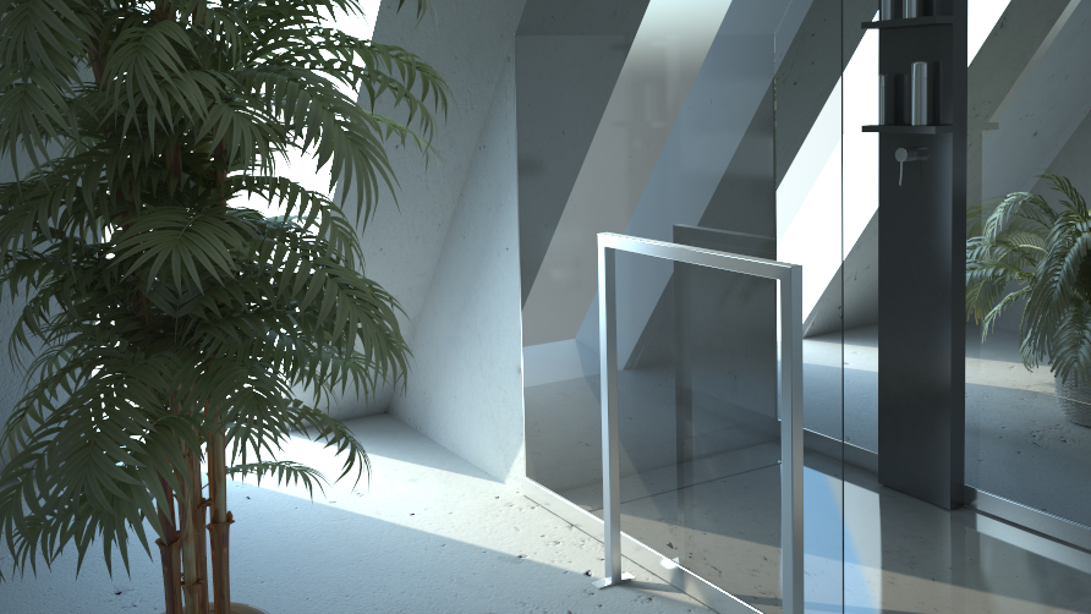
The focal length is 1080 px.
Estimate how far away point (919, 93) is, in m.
2.98
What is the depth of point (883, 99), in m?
3.09
